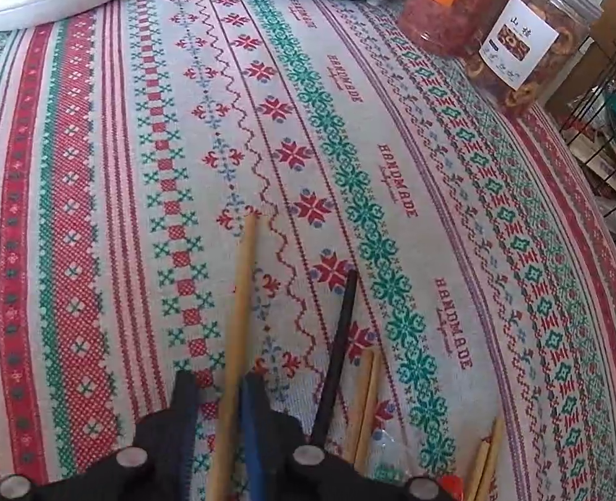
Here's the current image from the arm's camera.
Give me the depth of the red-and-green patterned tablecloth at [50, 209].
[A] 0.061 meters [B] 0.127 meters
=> B
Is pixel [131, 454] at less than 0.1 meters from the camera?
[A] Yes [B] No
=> A
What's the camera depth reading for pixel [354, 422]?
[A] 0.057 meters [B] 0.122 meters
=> B
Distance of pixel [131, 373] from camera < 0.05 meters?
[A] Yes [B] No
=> B
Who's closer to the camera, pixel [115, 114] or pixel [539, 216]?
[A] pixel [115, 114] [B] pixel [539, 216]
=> A
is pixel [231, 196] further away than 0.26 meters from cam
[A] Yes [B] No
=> B
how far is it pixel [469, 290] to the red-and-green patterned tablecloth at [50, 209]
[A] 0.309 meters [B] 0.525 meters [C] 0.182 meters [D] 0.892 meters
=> C
